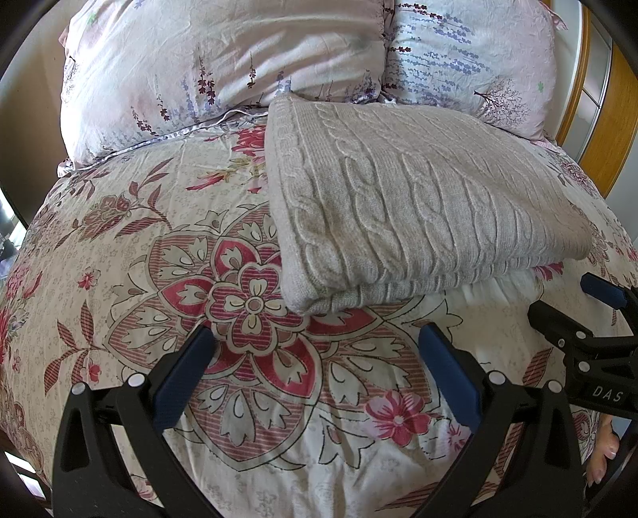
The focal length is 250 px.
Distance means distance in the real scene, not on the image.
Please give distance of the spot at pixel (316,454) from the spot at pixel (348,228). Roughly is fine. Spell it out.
Four inches

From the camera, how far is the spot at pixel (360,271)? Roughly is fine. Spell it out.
Four inches

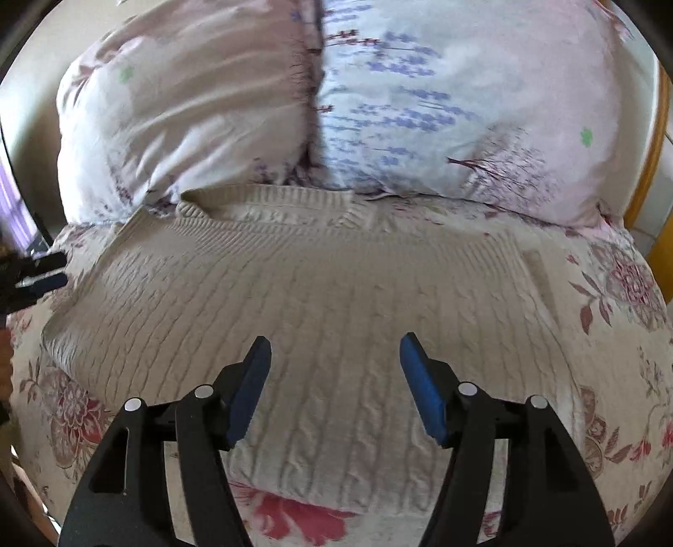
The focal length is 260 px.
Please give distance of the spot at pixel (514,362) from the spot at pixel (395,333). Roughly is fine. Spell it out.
Three inches

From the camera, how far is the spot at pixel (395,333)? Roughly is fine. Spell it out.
Six inches

